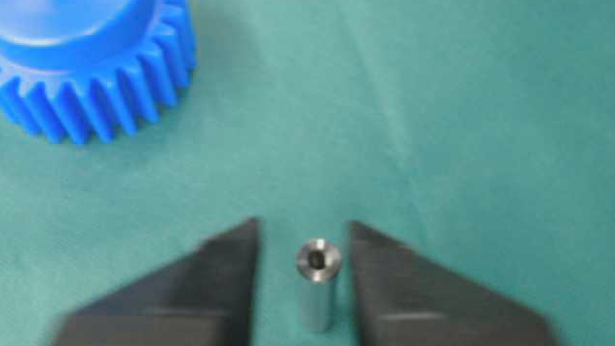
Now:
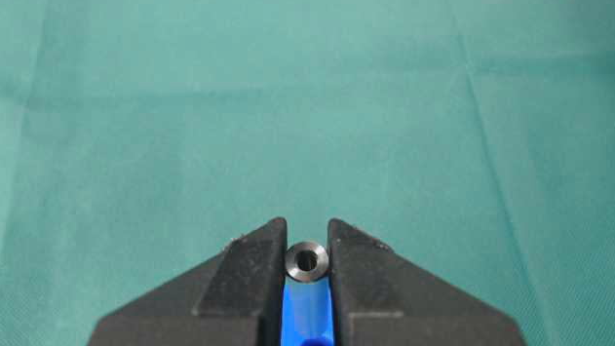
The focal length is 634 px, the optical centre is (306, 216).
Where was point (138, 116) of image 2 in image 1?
out of view
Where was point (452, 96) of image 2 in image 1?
out of view
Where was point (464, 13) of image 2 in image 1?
out of view
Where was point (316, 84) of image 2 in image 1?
out of view
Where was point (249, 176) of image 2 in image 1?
out of view
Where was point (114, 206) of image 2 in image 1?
out of view
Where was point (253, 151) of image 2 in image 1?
out of view
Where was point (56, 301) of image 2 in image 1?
out of view
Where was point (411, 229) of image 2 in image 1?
out of view
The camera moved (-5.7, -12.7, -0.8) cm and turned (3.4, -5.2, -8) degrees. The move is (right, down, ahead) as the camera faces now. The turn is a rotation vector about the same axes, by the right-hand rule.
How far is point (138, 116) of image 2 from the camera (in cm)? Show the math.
Same point in image 1: out of view, so can't triangulate
Estimated depth ~ 33.7 cm
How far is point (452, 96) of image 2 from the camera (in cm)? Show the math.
Same point in image 1: out of view, so can't triangulate
Estimated depth ~ 34.1 cm
